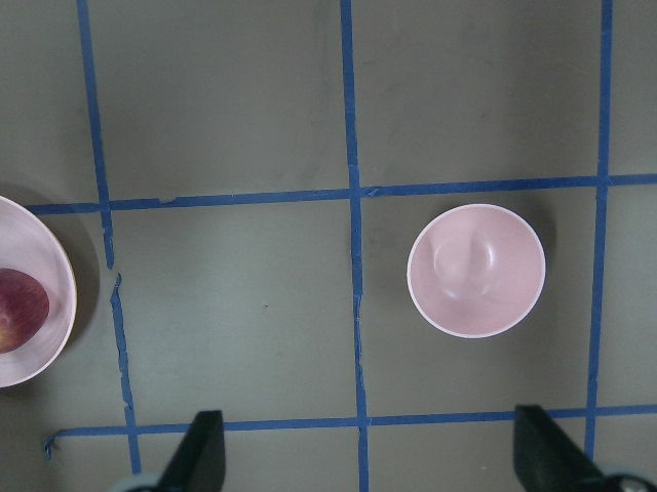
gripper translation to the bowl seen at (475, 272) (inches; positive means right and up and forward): +5.0, +0.1, +12.0
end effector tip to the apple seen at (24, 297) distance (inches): 15.6
